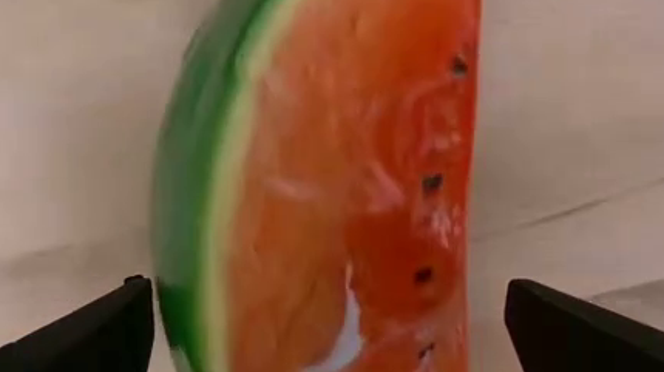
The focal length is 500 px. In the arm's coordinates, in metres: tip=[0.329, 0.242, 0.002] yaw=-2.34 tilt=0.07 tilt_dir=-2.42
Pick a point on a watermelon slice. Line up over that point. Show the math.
Watermelon slice: at (334, 209)
Spot straight below the gripper: (341, 294)
Error right in the picture ≈ -0.006 m
Error up in the picture ≈ 0.029 m
Picture right, in the arm's axes = (cos(yaw), sin(yaw)) = (cos(-2.34), sin(-2.34)) = (-0.696, -0.718)
Picture up, in the arm's axes = (-sin(yaw), cos(yaw)) = (0.718, -0.696)
Move = error right × picture right + error up × picture up = -0.006 × (-0.696, -0.718) + 0.029 × (0.718, -0.696) = (0.025, -0.016) m
Goal = tip + move = (0.329, 0.242) + (0.025, -0.016) = (0.354, 0.226) m
Distance to move = √(0.025² + (-0.016)²) = 0.030 m
Lined up before moving (within 0.02 m)? 0.030 ≥ 0.02, so no
